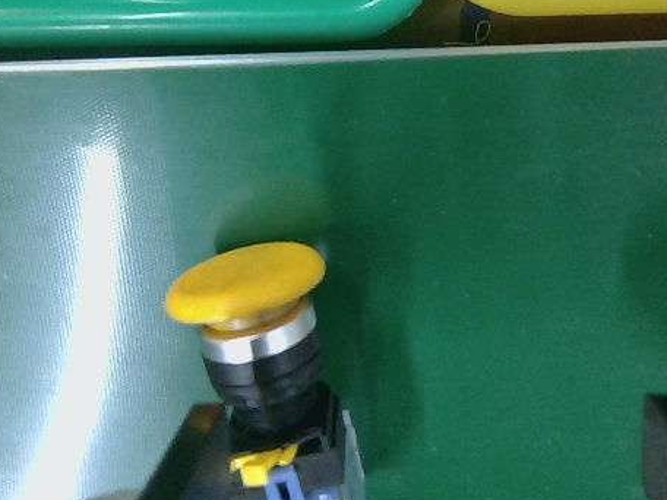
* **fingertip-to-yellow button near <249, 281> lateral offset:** left: 0.043 m
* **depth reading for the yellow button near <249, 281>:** 0.161 m
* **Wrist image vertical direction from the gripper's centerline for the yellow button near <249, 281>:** up
